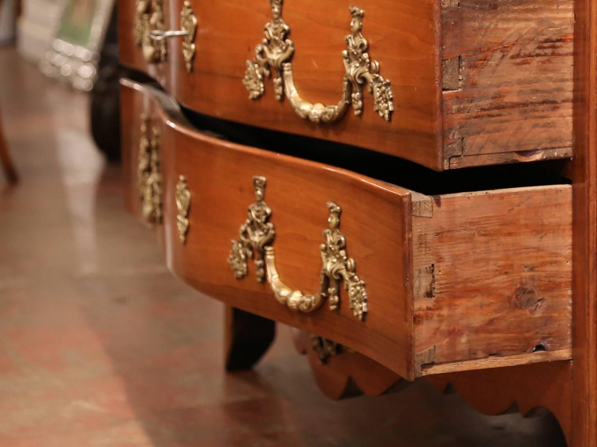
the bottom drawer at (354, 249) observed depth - 8.6 ft
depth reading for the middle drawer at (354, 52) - 8.6 ft
